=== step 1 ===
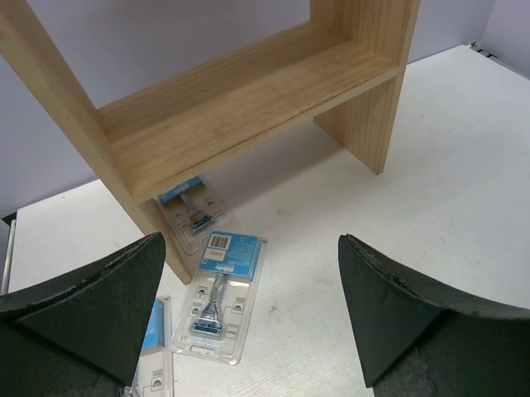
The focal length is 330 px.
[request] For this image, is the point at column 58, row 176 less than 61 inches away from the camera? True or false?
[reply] True.
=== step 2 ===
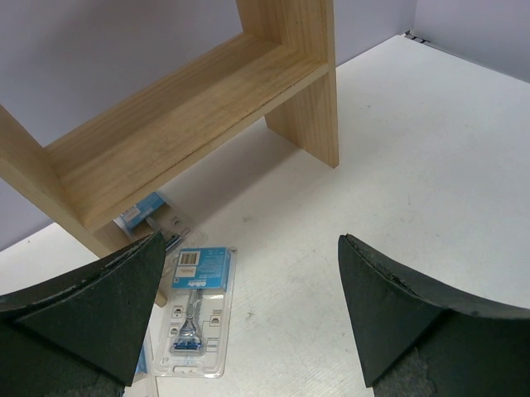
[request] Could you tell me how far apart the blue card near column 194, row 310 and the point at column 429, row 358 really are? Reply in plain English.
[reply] From the blue card near column 194, row 310 to the point at column 429, row 358 it is 18 inches.
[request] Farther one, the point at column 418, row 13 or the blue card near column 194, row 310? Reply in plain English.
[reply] Ranking the point at column 418, row 13 and the blue card near column 194, row 310 by depth, the farther comes out as the point at column 418, row 13.
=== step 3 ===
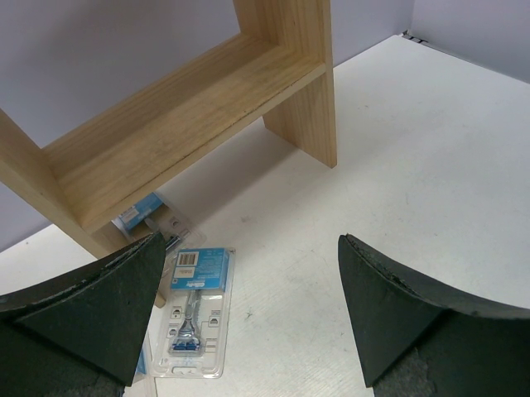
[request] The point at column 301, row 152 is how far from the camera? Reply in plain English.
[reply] The distance between the lens and the point at column 301, row 152 is 26 inches.
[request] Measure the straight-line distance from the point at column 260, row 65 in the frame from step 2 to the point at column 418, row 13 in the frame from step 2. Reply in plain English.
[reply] The straight-line distance between the point at column 260, row 65 in the frame from step 2 and the point at column 418, row 13 in the frame from step 2 is 24 inches.
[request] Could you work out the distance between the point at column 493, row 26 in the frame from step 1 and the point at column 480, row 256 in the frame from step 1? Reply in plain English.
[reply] Straight-line distance, the point at column 493, row 26 in the frame from step 1 to the point at column 480, row 256 in the frame from step 1: 25 inches.
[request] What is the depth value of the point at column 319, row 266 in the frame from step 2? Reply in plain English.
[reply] The depth of the point at column 319, row 266 in the frame from step 2 is 19 inches.
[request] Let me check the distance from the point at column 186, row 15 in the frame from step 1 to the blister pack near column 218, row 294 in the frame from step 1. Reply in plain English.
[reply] Going straight from the point at column 186, row 15 in the frame from step 1 to the blister pack near column 218, row 294 in the frame from step 1 covers 18 inches.
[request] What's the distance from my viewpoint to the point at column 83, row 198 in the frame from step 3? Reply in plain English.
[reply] Measured from the camera, the point at column 83, row 198 in the frame from step 3 is 15 inches away.
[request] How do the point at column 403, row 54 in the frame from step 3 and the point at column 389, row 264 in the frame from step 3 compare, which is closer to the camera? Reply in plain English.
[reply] Between the point at column 403, row 54 in the frame from step 3 and the point at column 389, row 264 in the frame from step 3, the lens is nearest to the point at column 389, row 264 in the frame from step 3.
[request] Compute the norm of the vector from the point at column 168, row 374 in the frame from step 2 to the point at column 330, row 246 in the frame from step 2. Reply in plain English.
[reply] The 3D distance between the point at column 168, row 374 in the frame from step 2 and the point at column 330, row 246 in the frame from step 2 comes to 12 inches.
